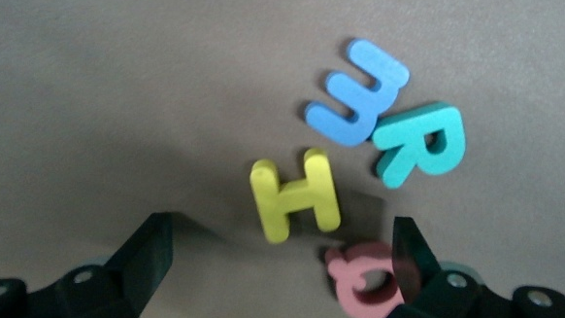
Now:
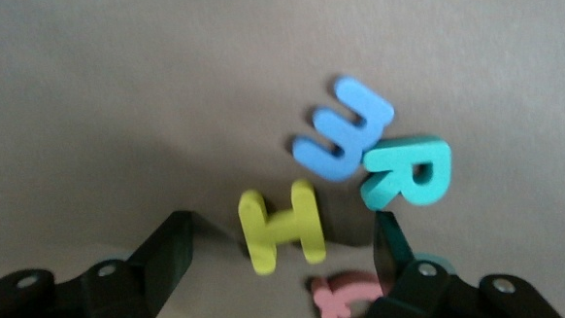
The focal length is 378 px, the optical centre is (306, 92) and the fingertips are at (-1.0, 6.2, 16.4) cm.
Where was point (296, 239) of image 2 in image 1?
[310, 207]
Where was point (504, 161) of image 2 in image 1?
[521, 127]
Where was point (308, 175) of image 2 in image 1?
[321, 142]
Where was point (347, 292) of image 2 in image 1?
[362, 262]
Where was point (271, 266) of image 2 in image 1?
[284, 235]
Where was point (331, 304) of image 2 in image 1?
[346, 275]
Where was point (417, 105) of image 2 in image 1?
[432, 68]
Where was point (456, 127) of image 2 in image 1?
[472, 92]
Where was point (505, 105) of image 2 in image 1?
[522, 69]
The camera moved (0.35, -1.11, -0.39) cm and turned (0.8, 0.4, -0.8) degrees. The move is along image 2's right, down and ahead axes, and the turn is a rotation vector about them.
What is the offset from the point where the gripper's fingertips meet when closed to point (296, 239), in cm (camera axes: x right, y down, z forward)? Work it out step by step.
In image 1: (310, 207)
Lens distortion: small
Corrected for the turn = (310, 207) rotated by (-0.8, -0.4, 0.8) degrees = (306, 213)
Disparity in y = 213 - 239 = -26 px
Pixels from centre = 213 - 92 = 121 px
Depth = (focal length * move down - pixels from centre * move ahead) / disparity = (378 * (-1.11) - 121 * (-0.39)) / (-26) = (-419.58 - (-47.19)) / (-26) = -372.39 / (-26) = 14.3 cm
Right of the camera = (x - centre x) * depth / focal length = (296 - 306) * 14.3 / 378 = -0.4 cm
Down from the camera = (y - centre y) * depth / focal length = (239 - 92) * 14.3 / 378 = 5.6 cm
From the fingertips = (right, down, depth) - fingertips = (-0.4, 5.6, 14.3) - (-1.0, 6.2, 16.4) = (0.6, -0.6, -2.1) cm
Is that point where the fingertips would close? yes
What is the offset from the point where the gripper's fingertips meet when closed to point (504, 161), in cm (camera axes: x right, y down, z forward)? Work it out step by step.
In image 1: (521, 127)
Lens distortion: small
Corrected for the turn = (521, 127) rotated by (-0.8, -0.4, 0.8) degrees = (517, 135)
Disparity in y = 135 - 161 = -26 px
Pixels from centre = 135 - 92 = 43 px
Depth = (focal length * move down - pixels from centre * move ahead) / disparity = (378 * (-1.11) - 43 * (-0.39)) / (-26) = (-419.58 - (-16.77)) / (-26) = -402.81 / (-26) = 15.5 cm
Right of the camera = (x - centre x) * depth / focal length = (504 - 306) * 15.5 / 378 = 8.1 cm
Down from the camera = (y - centre y) * depth / focal length = (161 - 92) * 15.5 / 378 = 2.8 cm
From the fingertips = (right, down, depth) - fingertips = (8.1, 2.8, 15.5) - (-1.0, 6.2, 16.4) = (9.1, -3.4, -0.9) cm
Is that point where the fingertips would close? no
